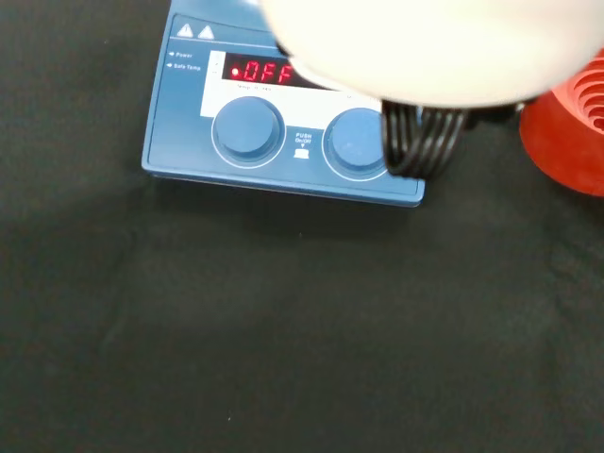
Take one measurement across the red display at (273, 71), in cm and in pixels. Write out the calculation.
Actual size ≈ 1.5 cm
Opposite edges: (272, 84), (274, 59)
Apparent size = √((274 - 272)² + (84 - 59)²) = 25 px
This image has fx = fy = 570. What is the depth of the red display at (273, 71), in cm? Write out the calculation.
Depth = focal length × actual size / apparent size = 570 × 1.5 / 25 = 34.2 cm
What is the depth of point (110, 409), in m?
0.282
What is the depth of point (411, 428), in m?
0.273
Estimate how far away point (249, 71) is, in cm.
32.7
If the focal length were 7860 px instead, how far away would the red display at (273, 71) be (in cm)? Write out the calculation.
Depth = focal length × actual size / apparent size = 7860 × 1.5 / 25 = 471.6 cm
